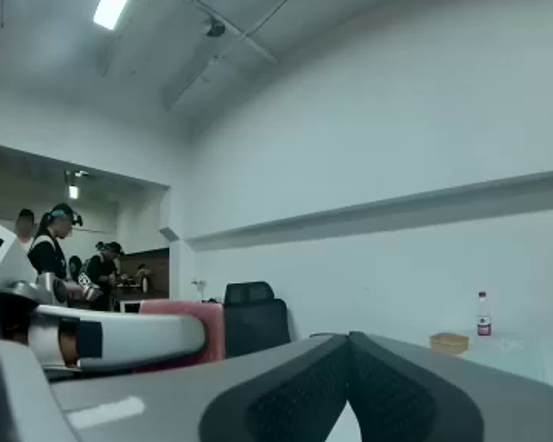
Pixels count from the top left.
Operator: is the spot at [469, 187] nearer to camera compared to the meat at [216, 333]
Write 1 for yes and 0 for no.
Robot: 0
Operator: How far back from the lens is the spot at [510, 254]? Round it. Write numbers in words.
Robot: Seventy-eight centimetres
Operator: Please determine how far apart the meat at [216, 333] and the spot at [469, 187] are. Round it. Write numbers in words.
Robot: One hundred thirty-one centimetres
